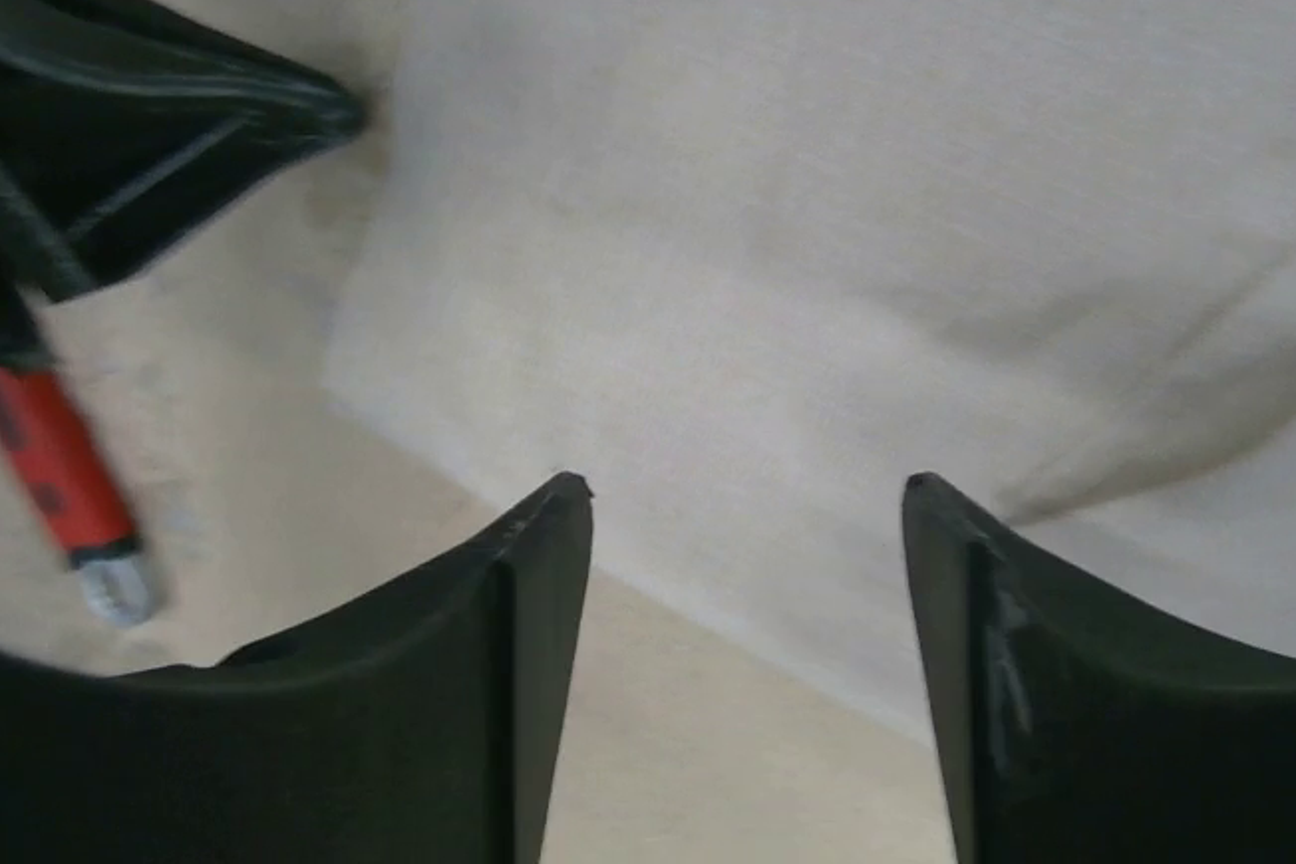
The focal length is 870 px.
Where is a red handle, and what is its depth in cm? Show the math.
Location: (46, 437)
Edges: (18, 478), (92, 439)
Size in pixels = √((92 - 18)² + (478 - 439)²) = 84 px
True size ≈ 3.0 cm
Depth = focal length · true size / size in pixels = 870 · 3.0 / 84 = 31.1 cm
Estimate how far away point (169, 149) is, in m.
0.200
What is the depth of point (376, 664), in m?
0.068
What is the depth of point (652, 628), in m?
0.256
